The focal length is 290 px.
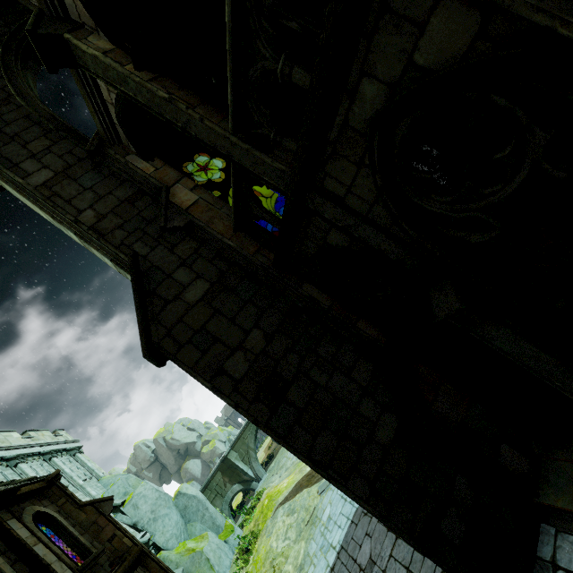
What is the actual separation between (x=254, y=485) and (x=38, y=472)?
772 inches

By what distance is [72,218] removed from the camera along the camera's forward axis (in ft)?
20.5

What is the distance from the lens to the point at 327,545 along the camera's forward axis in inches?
437

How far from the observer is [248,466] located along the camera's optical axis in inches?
1198

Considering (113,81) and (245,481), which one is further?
(245,481)

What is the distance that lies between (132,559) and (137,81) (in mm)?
11536

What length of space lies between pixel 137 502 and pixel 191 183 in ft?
70.2

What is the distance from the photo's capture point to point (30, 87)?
802 centimetres

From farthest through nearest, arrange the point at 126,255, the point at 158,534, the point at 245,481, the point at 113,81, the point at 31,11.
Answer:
1. the point at 245,481
2. the point at 158,534
3. the point at 31,11
4. the point at 126,255
5. the point at 113,81

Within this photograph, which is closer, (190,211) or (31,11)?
(190,211)

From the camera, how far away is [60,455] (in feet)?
66.3

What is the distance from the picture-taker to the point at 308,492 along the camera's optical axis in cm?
1558

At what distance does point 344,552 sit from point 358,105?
1303 cm

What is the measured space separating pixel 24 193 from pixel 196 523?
73.6 feet

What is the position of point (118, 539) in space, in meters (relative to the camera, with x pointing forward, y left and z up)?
(8.61, 5.04, -7.60)

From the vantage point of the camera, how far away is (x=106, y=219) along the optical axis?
254 inches

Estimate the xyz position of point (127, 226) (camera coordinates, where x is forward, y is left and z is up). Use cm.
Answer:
(645, 358, 134)

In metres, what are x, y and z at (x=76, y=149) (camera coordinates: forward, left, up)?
(7.17, 5.26, 3.44)

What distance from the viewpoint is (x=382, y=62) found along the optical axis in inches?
103

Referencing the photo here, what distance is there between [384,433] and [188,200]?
21.4 ft

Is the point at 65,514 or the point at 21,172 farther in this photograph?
the point at 65,514

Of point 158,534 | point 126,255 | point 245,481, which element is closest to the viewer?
point 126,255

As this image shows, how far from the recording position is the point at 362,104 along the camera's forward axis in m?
2.98
